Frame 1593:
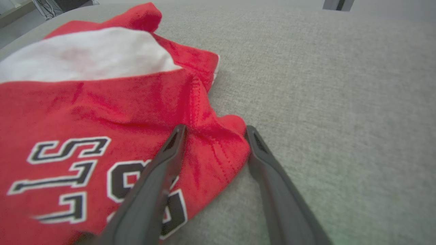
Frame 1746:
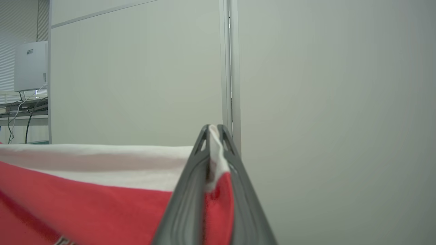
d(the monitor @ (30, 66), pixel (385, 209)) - 2188 mm
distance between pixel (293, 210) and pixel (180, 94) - 636 mm
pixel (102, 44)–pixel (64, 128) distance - 486 mm
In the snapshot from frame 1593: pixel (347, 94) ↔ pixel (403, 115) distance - 32 mm
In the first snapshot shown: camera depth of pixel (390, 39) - 140 mm
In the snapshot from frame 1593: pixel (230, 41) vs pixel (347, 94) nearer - Pixel (347, 94)
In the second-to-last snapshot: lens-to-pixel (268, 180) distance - 71 mm
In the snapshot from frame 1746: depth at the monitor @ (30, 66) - 1176 mm
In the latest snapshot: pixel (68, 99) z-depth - 860 mm
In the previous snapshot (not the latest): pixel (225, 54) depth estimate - 150 mm
